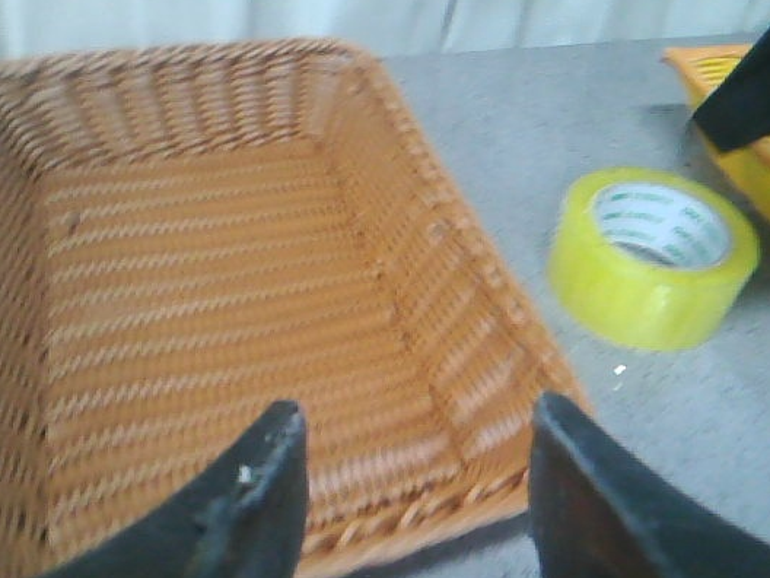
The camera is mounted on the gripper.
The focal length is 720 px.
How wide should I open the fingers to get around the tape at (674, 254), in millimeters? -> A grasp on the tape at (674, 254) requires a jaw opening of about 101 millimeters.
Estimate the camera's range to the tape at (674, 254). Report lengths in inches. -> Looking through the camera, the tape at (674, 254) is about 18.1 inches away.
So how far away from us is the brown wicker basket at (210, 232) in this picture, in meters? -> The z-distance from the camera to the brown wicker basket at (210, 232) is 0.405 meters.
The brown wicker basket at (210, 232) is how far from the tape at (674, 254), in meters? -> The distance of the tape at (674, 254) from the brown wicker basket at (210, 232) is about 0.285 meters.
